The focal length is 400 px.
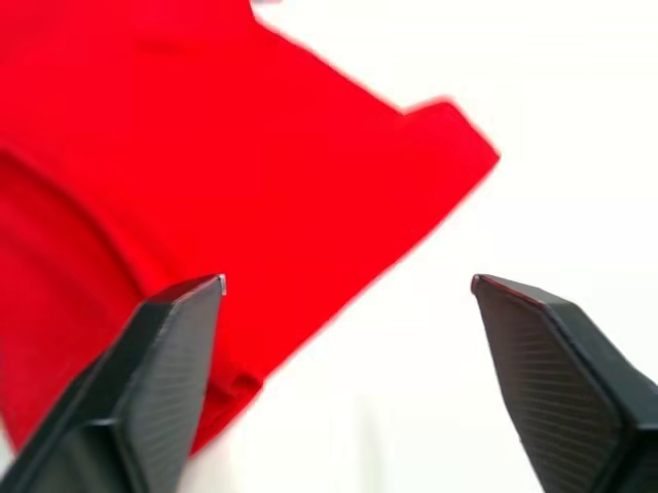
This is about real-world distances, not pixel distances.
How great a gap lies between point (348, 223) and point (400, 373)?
75 millimetres

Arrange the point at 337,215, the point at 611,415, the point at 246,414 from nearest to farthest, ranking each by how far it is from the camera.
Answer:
the point at 611,415, the point at 246,414, the point at 337,215

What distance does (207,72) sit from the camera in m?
0.254

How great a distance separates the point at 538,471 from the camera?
7.2cm

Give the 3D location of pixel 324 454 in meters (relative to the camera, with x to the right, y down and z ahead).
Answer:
(-0.002, 0.071, 0.134)

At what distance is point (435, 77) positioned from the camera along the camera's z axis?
275 mm

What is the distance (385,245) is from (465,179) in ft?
0.213

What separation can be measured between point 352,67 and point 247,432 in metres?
0.238

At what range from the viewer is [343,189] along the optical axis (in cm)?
20.6

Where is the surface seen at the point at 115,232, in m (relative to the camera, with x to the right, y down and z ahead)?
(-0.094, -0.005, 0.176)

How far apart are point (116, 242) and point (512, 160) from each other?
0.208 m

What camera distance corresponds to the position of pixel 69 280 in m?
0.165

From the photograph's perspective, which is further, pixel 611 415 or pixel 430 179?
pixel 430 179

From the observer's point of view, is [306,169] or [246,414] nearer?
[246,414]

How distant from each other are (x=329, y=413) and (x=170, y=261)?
0.092m

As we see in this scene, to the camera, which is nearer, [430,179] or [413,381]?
[413,381]

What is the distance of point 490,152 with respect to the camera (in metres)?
0.230

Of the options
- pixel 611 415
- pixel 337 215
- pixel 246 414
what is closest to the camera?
pixel 611 415

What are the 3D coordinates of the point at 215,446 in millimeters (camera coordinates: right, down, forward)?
(-38, 68, 134)

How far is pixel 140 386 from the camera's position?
5.9 cm

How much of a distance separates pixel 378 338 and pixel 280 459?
2.22 inches

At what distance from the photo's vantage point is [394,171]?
0.214 meters

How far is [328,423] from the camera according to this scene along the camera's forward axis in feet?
0.460
